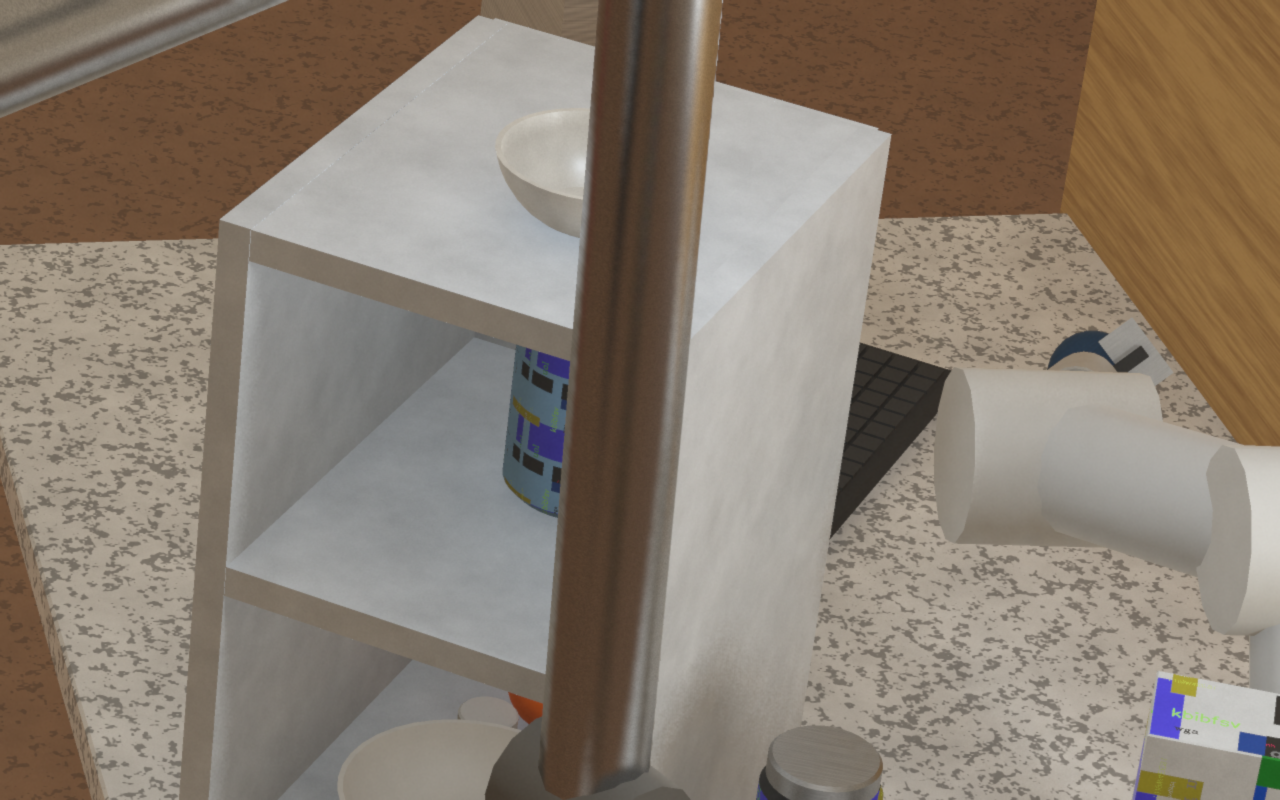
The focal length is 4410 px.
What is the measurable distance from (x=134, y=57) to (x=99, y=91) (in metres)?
3.358

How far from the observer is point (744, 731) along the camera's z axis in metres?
2.434

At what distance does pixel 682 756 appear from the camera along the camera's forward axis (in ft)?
7.655

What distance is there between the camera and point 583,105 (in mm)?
2349

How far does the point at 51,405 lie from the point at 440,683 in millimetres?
406

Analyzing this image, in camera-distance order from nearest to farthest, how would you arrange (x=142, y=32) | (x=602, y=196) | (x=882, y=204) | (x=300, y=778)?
(x=142, y=32) < (x=602, y=196) < (x=300, y=778) < (x=882, y=204)

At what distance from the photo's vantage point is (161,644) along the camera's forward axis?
8.538 ft

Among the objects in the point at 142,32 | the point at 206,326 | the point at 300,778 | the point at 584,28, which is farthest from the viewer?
the point at 584,28

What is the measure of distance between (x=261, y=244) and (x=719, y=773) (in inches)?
16.88

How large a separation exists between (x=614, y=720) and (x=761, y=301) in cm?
24.4

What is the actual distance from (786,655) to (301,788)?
11.07 inches

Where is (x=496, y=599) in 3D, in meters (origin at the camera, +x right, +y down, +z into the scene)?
(-0.074, 0.103, 2.282)

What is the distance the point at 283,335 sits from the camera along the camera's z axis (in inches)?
89.04

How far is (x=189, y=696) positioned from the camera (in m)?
2.327

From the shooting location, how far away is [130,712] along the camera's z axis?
2537 millimetres

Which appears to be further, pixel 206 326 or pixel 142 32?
pixel 206 326

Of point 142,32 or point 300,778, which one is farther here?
point 300,778

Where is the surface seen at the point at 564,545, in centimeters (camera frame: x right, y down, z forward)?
(-3.6, 6.9, 207.5)

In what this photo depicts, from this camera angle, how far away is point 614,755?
2122 mm

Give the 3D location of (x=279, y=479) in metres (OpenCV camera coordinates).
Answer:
(-0.189, 0.042, 2.313)

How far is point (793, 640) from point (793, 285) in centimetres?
28.2

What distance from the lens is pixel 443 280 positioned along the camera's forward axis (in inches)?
85.03

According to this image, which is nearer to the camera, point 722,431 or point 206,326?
point 722,431
